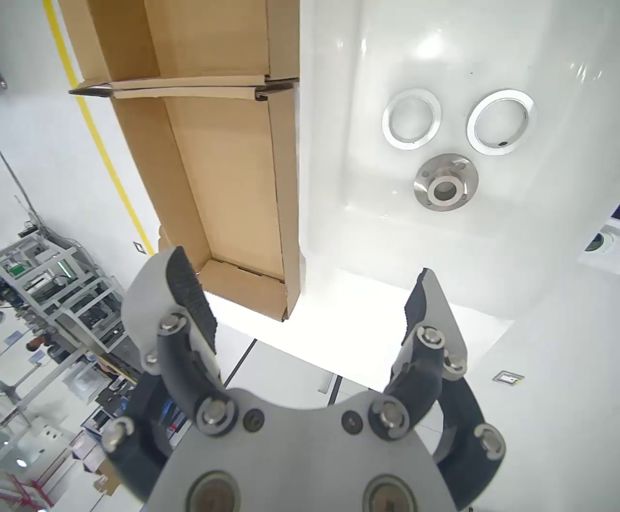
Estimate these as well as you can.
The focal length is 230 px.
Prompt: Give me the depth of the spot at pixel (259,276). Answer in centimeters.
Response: 43.5 cm

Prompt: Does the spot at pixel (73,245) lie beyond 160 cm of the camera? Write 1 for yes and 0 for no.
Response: 1

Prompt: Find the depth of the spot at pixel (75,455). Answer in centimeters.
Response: 354.7 cm

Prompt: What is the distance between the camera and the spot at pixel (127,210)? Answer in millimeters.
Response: 1869 mm

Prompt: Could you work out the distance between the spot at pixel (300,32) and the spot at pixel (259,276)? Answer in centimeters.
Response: 34.4 cm

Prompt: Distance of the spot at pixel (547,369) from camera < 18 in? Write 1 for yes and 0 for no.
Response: 0

